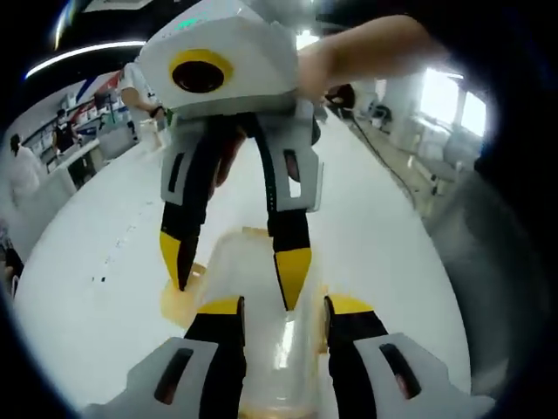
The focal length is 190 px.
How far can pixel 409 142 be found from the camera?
2881 mm

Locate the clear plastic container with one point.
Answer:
(237, 258)

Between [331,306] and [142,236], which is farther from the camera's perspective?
[142,236]

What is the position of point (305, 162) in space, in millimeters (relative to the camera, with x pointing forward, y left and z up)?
(102, -12, 26)

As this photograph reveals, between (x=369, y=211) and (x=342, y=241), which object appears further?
(x=369, y=211)

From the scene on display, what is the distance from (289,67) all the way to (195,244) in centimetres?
12.3

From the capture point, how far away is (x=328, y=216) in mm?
328

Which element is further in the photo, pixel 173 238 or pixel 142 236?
pixel 142 236

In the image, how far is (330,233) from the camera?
11.57 inches

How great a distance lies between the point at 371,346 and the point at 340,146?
672mm

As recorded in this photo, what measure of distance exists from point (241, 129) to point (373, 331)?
14.3cm

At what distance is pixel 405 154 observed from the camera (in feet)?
9.551

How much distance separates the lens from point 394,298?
0.197m

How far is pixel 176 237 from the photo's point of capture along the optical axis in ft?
0.354

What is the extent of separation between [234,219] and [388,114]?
416.5 centimetres

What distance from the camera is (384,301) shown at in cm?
19.6

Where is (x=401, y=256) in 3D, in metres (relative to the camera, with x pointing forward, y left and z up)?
(0.253, -0.192, -0.077)

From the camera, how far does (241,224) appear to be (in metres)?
0.304

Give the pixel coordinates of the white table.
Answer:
[96, 236]
